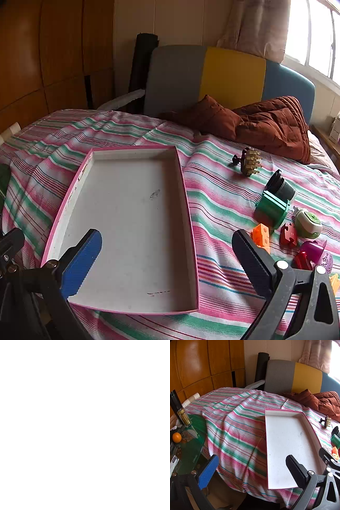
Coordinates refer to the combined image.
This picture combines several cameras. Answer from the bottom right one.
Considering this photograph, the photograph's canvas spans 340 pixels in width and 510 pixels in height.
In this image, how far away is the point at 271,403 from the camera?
0.442m

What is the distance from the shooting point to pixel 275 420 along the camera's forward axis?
0.327 meters

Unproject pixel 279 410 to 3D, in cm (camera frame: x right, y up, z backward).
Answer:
(10.9, 6.3, -34.3)

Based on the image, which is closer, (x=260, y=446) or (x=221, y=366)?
(x=260, y=446)

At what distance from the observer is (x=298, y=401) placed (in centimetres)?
46.4

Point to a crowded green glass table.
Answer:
(191, 444)

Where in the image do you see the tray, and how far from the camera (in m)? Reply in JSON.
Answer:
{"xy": [285, 444], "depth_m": 0.240}

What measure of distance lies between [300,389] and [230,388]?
83.0 centimetres

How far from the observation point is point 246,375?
4.371 ft

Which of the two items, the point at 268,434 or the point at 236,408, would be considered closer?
the point at 268,434

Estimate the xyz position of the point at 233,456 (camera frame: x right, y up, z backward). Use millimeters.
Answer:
(-62, -91, -212)

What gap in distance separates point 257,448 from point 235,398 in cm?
39.4

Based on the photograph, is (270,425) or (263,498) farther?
(270,425)

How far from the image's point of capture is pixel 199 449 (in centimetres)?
23.0

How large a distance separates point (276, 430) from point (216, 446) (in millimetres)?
219

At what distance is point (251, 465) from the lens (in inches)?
7.40

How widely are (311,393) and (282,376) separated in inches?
25.08

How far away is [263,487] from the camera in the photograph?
15.3cm

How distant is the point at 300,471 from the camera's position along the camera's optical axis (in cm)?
6.5
